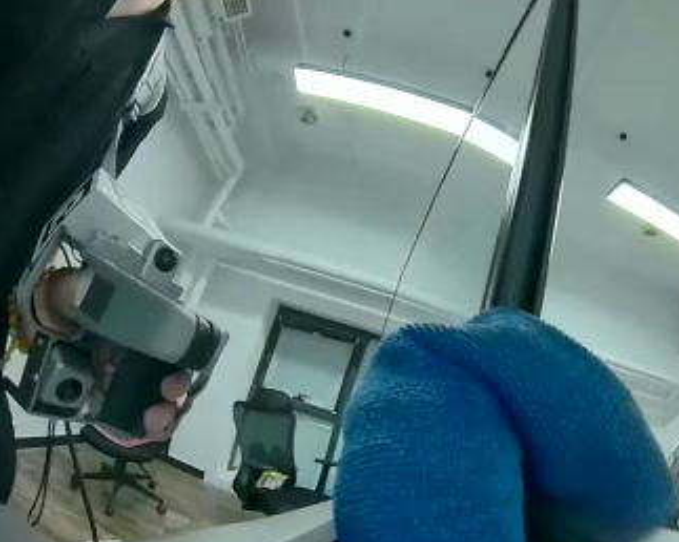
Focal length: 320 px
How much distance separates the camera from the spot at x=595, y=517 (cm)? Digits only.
4.4
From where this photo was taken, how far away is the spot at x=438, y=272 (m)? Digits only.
2.539
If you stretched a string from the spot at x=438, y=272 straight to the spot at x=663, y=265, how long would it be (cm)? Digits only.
213.7
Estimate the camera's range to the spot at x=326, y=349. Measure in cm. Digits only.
266.4
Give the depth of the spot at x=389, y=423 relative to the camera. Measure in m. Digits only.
0.063
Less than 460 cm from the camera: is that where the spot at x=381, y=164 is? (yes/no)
yes
